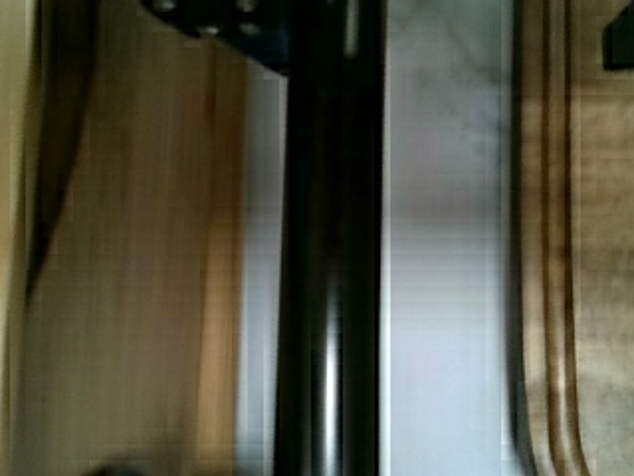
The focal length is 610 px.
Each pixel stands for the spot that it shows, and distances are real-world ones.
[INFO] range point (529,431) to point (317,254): 4.0 in
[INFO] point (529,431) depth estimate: 7.1 in
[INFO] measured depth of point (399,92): 8.5 in
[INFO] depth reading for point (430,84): 8.4 in
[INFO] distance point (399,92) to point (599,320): 3.9 in
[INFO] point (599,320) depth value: 7.2 in
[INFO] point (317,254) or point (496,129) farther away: Point (496,129)
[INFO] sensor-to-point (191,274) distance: 7.0 in
